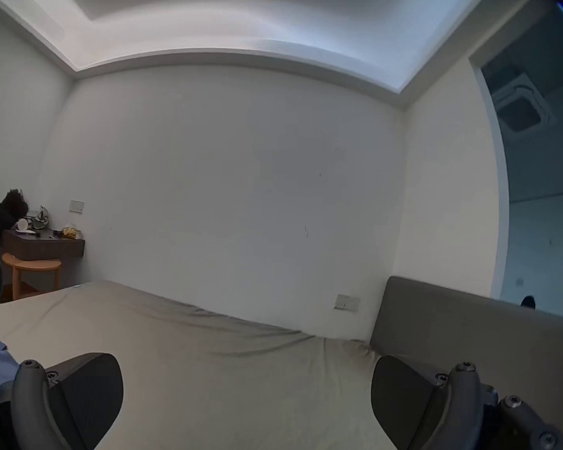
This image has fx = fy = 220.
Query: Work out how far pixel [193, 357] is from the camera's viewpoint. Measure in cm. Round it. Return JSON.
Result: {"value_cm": 73}
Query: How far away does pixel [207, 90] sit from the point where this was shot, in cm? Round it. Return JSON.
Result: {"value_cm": 147}
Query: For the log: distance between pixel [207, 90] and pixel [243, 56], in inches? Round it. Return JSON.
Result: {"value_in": 15}
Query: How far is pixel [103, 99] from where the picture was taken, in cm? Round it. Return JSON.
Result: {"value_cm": 138}
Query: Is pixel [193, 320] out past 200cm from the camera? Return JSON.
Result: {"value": false}
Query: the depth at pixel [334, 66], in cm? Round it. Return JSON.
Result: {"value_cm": 143}
